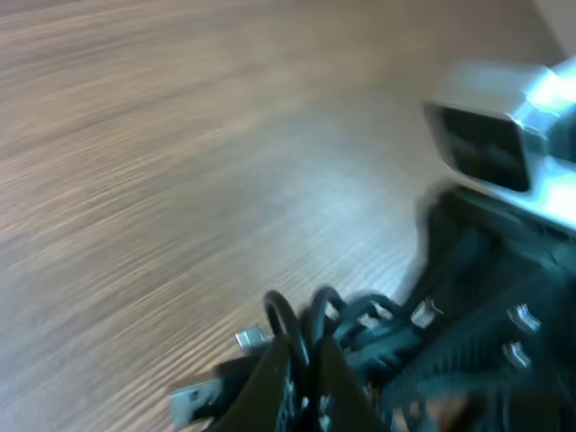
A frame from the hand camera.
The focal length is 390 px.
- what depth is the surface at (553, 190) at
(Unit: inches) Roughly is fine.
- 6 in
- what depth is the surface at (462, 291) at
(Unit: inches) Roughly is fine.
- 6 in
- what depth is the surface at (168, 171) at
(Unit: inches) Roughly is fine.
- 13 in
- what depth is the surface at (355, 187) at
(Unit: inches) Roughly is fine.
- 16 in
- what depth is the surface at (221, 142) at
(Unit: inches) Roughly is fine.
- 14 in
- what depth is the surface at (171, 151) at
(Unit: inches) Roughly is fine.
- 13 in
